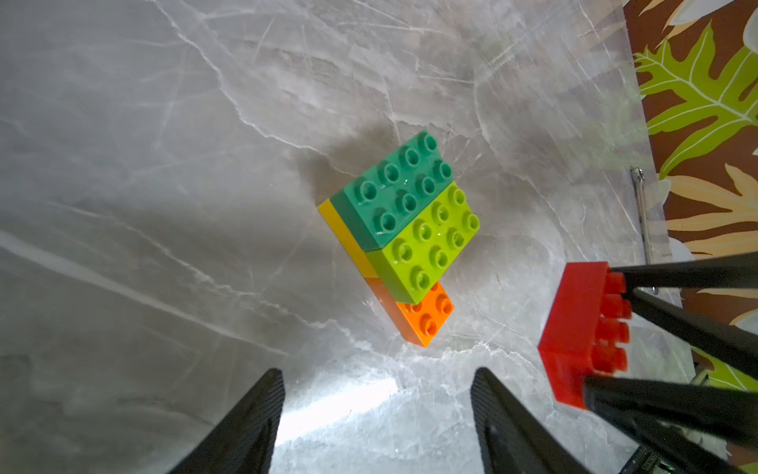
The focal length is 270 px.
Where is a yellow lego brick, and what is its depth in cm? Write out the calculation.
Location: (327, 209)
Endpoints: (322, 203), (372, 278)
Size in pixels = √((372 − 322)² + (278 − 203)²) = 90 px
True size ≈ 4.8 cm
Distance = focal length × true size ÷ size in pixels = 270 × 4.8 ÷ 90 = 14.4 cm
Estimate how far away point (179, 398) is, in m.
0.111
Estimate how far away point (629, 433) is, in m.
0.101
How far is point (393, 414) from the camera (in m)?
0.158
